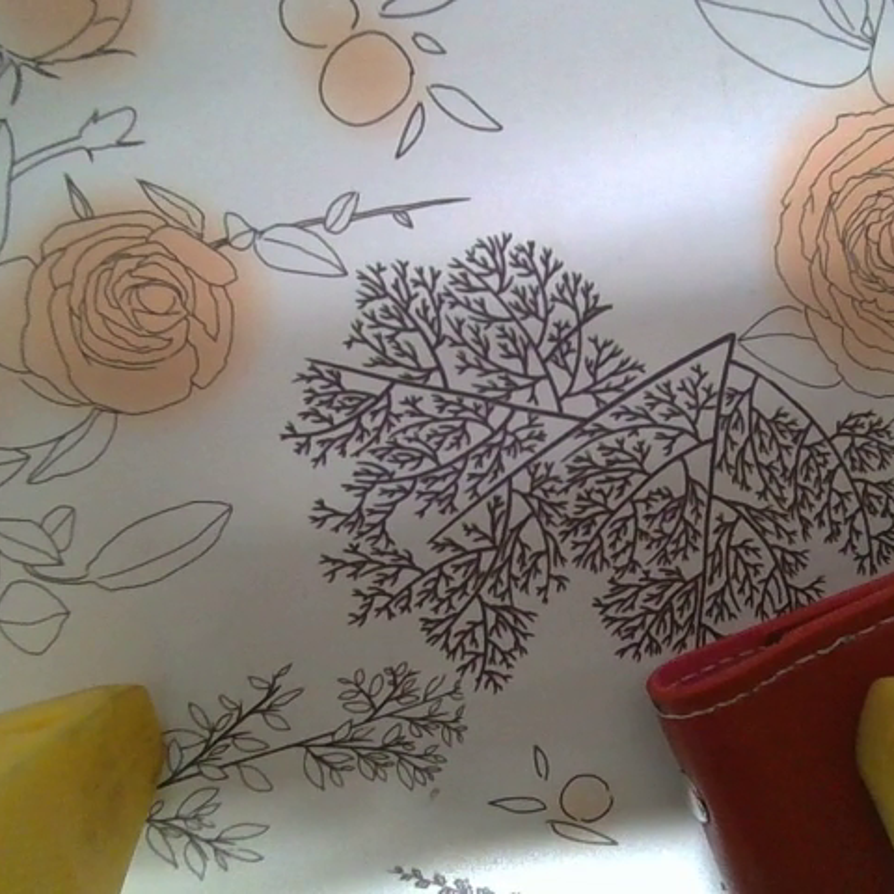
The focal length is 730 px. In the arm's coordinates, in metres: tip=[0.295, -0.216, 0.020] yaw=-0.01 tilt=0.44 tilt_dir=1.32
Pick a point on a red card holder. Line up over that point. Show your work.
Red card holder: pixel (760, 708)
Where the gripper would land: (512, 696)
Offset right in the image ≈ 0.030 m
Offset up in the image ≈ 0.001 m
Image right, in the arm's axes = (cos(yaw), sin(yaw)) = (cos(-0.01), sin(-0.01)) = (1.000, -0.010)
Image up, in the arm's axes = (-sin(yaw), cos(yaw)) = (0.010, 1.000)
Move = offset right · image right + offset up · image up = 0.030 · (1.000, -0.010) + 0.001 · (0.010, 1.000) = (0.030, 0.001) m
New position = tip + move = (0.295, -0.216) + (0.030, 0.001) = (0.325, -0.215) m
Distance to move = √(0.030² + 0.001²) = 0.030 m
Lined up already (within 0.02 m)? 0.030 ≥ 0.02, so no
